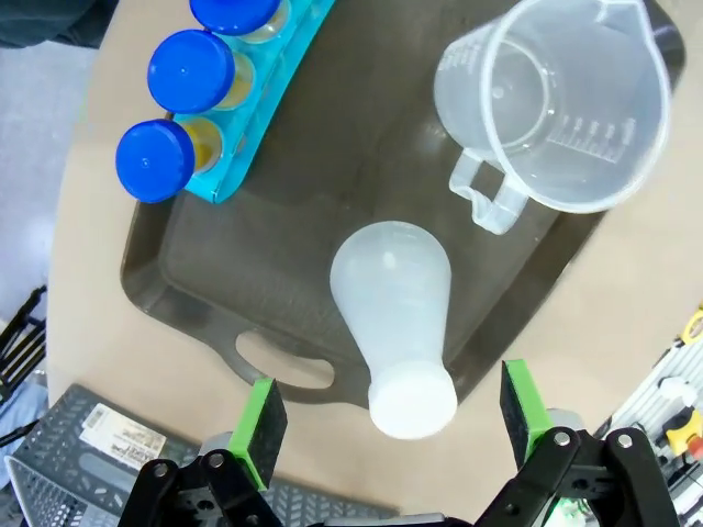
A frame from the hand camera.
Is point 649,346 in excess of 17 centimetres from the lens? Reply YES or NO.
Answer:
YES
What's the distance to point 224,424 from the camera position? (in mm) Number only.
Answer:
365
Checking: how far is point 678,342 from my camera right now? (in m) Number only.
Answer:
0.465
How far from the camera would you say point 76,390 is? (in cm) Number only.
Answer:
34.3
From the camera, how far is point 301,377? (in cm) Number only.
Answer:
33.5
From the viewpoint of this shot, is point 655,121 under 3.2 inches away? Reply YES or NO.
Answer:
NO
